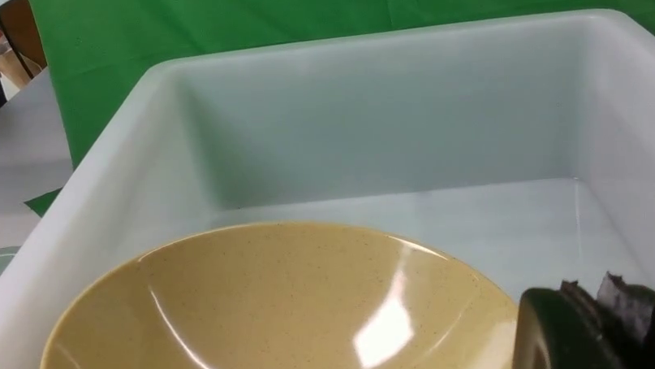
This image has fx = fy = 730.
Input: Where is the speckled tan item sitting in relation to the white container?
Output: The speckled tan item is in the white container.
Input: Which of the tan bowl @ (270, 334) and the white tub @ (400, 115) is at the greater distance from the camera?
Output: The white tub.
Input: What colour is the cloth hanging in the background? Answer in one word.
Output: Green
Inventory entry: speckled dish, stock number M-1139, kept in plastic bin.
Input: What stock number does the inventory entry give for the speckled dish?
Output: The stock number given is M-1139.
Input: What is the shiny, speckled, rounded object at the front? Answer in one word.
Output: Bowl
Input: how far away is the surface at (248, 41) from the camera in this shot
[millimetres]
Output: 666 mm.
